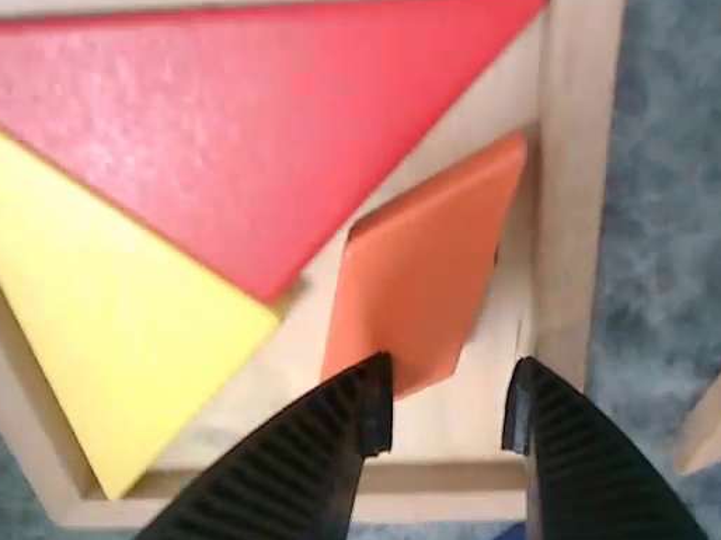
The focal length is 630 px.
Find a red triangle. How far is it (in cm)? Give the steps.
Position in the image: (237, 128)
Endpoints: (259, 8), (276, 293)
Apparent size = sqrt((276 - 259)^2 + (293 - 8)^2) = 286 px
True size: about 5.2 cm
Distance from the camera = focal length * true size / apparent size = 630 * 5.2 / 286 = 11.5 cm
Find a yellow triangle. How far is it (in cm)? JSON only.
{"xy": [135, 331], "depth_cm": 12.8}
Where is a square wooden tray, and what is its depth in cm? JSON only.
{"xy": [549, 84], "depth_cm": 9.9}
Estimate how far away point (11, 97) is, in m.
0.104
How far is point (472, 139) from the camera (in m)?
0.109
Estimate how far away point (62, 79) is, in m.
0.102
